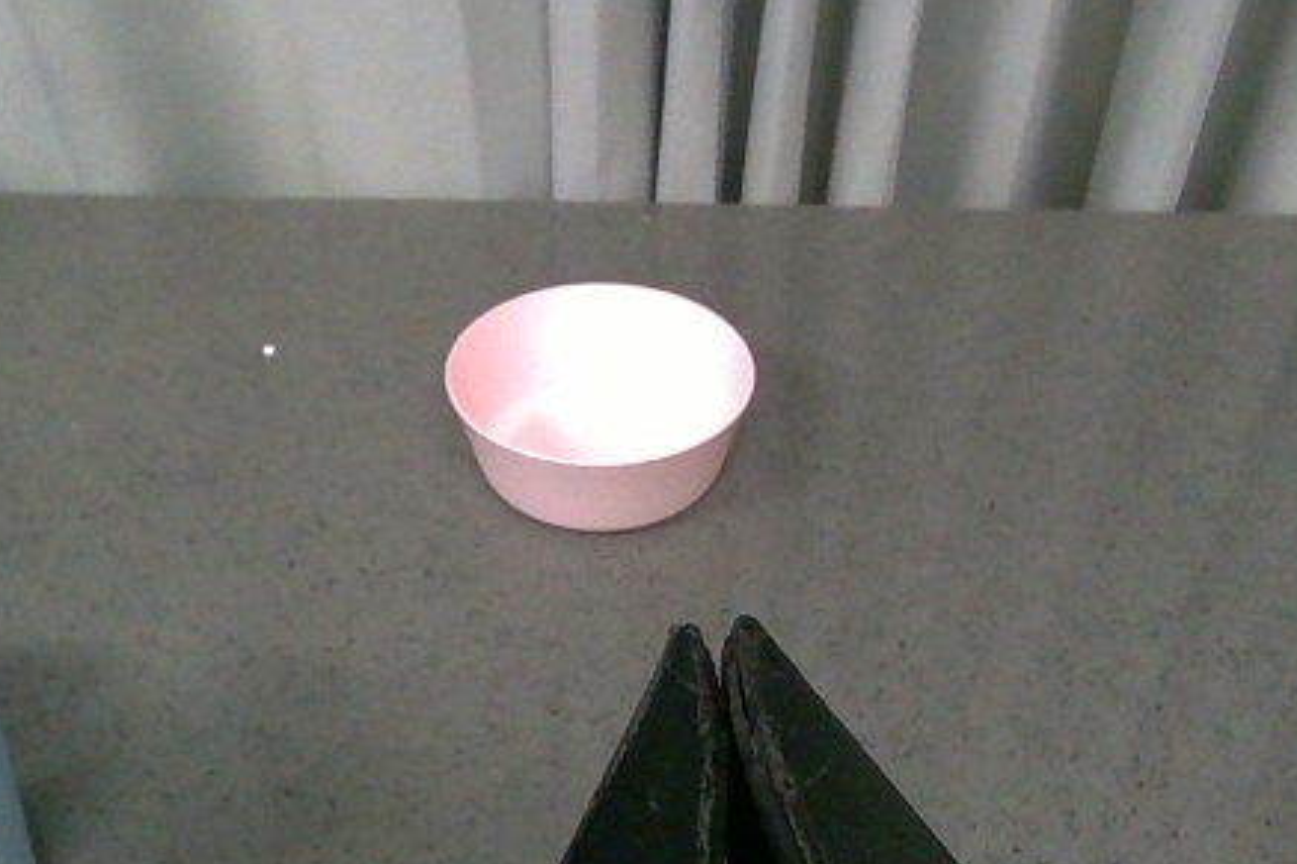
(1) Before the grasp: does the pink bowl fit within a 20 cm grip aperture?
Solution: Yes.
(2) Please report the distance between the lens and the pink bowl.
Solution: ~51.4 cm.
